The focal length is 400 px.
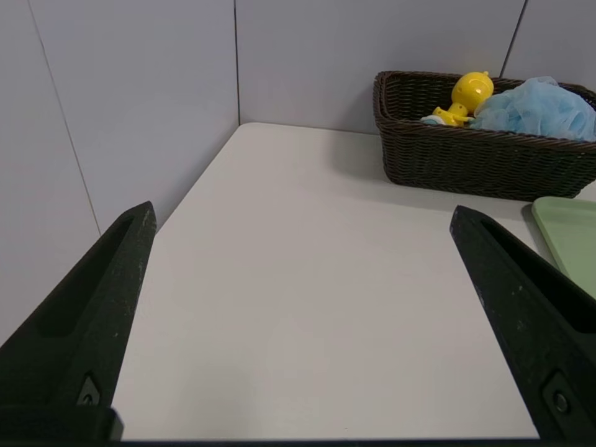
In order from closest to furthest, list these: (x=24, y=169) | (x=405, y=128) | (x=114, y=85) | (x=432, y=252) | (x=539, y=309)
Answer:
1. (x=539, y=309)
2. (x=24, y=169)
3. (x=114, y=85)
4. (x=432, y=252)
5. (x=405, y=128)

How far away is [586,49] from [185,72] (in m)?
0.537

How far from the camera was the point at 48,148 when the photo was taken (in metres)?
0.284

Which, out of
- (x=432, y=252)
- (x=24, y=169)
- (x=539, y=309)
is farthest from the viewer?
(x=432, y=252)

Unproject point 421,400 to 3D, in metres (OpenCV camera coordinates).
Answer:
(0.091, 0.131, 0.301)

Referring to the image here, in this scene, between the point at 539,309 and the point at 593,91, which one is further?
the point at 593,91

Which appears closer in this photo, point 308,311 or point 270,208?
point 308,311

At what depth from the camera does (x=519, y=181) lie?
1.673ft

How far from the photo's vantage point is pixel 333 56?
628 mm

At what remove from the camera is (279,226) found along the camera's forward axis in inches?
18.45

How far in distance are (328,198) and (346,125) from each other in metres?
0.220

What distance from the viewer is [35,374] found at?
63 millimetres

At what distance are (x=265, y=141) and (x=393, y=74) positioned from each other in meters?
0.221

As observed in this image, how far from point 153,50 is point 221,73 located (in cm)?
20.6

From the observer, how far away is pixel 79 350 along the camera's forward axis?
0.225 feet

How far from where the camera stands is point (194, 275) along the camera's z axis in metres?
0.397

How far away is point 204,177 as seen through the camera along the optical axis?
0.552 metres

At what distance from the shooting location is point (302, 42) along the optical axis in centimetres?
62.4

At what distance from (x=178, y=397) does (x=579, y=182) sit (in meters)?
0.503

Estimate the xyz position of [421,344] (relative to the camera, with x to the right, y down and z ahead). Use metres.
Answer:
(0.104, 0.102, 0.342)

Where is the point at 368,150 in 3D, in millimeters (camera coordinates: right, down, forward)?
(109, -114, 638)

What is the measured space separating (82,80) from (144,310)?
0.665 ft

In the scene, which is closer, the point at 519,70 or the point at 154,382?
the point at 154,382
